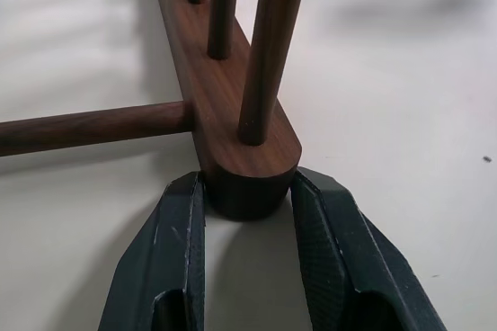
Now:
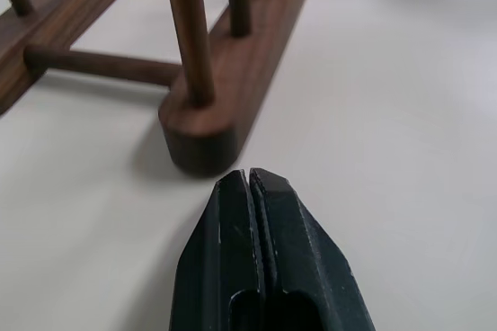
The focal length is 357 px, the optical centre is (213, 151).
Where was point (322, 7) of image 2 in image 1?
out of view
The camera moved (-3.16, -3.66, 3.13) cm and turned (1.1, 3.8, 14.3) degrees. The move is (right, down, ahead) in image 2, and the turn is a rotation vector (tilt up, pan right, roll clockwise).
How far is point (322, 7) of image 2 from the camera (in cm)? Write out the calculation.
Same point in image 1: out of view, so can't triangulate
Depth ~ 17.1 cm
